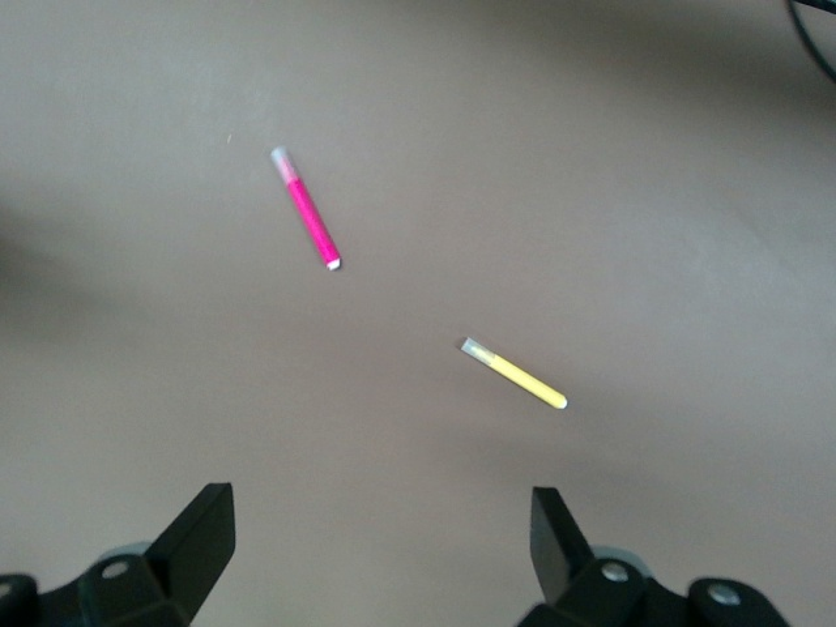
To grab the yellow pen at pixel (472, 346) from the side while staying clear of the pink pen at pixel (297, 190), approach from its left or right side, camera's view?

right

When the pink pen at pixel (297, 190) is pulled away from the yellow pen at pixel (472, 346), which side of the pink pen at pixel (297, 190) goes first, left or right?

left

